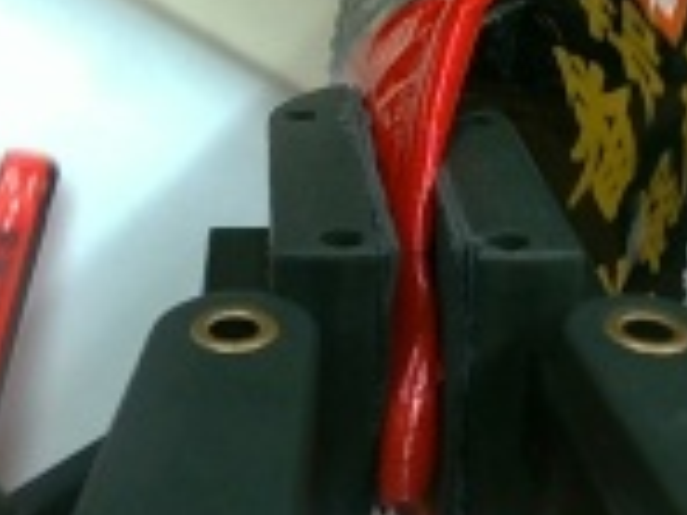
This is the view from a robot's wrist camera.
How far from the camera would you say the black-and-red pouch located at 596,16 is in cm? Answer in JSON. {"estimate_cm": 13.1}
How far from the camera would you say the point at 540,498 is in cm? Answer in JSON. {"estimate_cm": 8.5}
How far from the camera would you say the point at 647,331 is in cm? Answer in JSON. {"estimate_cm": 7.9}
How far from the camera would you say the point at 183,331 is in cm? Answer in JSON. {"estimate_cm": 7.6}
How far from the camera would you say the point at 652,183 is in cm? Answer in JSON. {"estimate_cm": 14.2}
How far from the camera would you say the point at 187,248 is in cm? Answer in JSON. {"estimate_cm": 26.3}
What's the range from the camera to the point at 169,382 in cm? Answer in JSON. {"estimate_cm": 7.1}
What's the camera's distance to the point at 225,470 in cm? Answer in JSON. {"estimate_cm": 6.2}
